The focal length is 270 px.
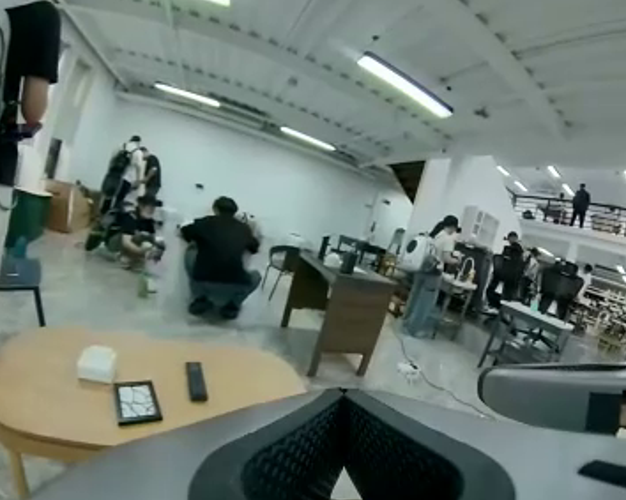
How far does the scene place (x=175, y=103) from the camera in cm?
460.6

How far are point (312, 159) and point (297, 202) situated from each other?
0.943 meters

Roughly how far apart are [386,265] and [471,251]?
1286mm

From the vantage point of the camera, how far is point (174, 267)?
2.278m

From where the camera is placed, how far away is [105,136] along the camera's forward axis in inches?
169.58

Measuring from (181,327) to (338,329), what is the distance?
3.849 feet

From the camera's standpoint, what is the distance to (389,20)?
1.851 meters

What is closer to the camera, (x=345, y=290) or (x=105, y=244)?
(x=345, y=290)

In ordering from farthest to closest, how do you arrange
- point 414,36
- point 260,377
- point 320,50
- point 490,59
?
point 320,50
point 414,36
point 490,59
point 260,377

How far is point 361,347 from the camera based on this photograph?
1.757m

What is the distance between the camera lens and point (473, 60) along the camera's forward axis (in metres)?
1.917

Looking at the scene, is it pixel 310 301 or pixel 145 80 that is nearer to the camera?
pixel 310 301

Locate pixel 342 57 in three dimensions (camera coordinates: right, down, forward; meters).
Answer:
(0.296, -2.227, 2.677)

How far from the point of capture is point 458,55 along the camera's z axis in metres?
1.941

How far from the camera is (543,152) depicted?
2412mm

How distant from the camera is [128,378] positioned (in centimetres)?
65.4

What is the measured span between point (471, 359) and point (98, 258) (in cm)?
437.0

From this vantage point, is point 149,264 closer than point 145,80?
Yes

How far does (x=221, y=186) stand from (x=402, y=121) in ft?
11.690

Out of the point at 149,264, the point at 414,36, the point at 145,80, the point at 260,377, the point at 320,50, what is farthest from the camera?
the point at 145,80

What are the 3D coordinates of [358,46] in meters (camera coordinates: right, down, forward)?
(0.433, -2.150, 2.389)

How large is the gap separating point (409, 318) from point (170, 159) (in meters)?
5.078

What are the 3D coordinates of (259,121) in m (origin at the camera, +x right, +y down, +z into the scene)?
(-1.104, -2.575, 5.028)
